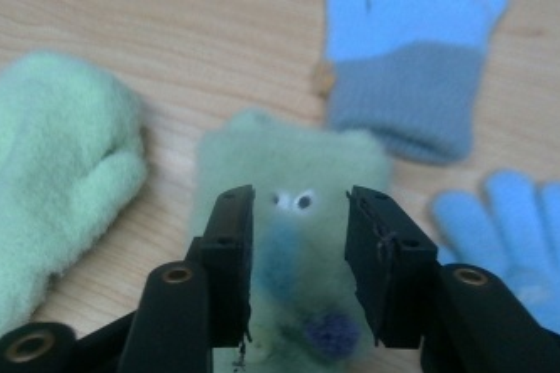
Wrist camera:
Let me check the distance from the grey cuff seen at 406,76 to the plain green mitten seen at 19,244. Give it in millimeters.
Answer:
163 mm
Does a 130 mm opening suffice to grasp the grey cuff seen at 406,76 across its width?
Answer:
Yep
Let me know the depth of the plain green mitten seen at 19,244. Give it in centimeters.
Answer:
12.5 cm
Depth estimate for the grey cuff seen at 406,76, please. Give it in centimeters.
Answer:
15.5 cm
